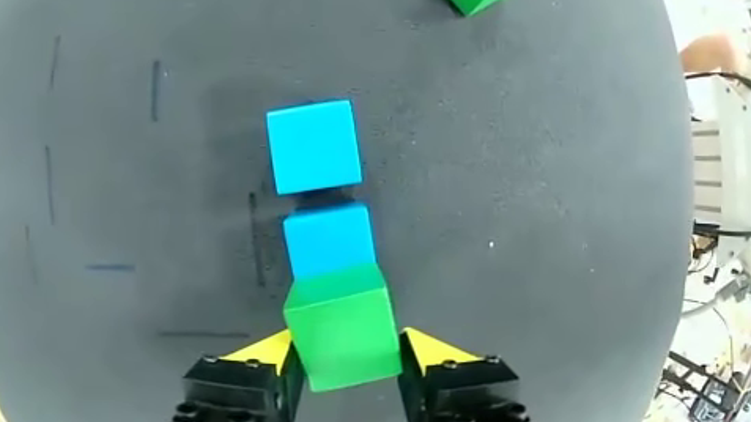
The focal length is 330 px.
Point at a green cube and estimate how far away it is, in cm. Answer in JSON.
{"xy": [340, 318], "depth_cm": 9.1}
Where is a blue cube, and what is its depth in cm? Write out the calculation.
Pixel: (312, 137)
Edges: (272, 153), (356, 140)
Span in the image = sqrt((356 - 272)^2 + (153 - 140)^2) = 85 px
Actual span: about 3.0 cm
Distance from the camera = focal length * actual span / span in the image = 330 * 3.0 / 85 = 11.6 cm
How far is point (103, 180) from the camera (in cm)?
13.7
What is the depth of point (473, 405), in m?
0.064
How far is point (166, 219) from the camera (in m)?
0.141
